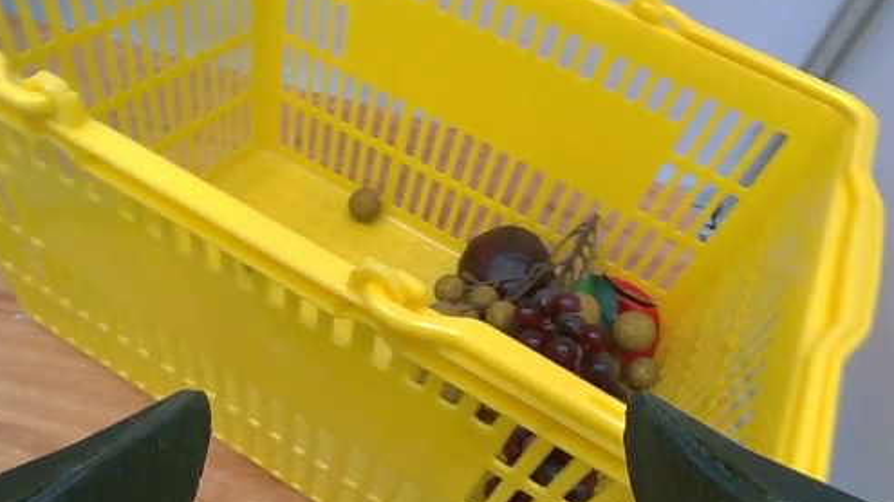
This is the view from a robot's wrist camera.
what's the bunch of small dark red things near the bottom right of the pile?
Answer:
a bunch of grapes
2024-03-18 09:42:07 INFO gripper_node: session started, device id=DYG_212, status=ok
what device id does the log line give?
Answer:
DYG_212
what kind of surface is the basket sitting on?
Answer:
it's on a brown surface that looks like wood.
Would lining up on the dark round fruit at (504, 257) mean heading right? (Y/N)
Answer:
Y
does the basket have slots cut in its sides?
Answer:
yes, its sides are full of slots.
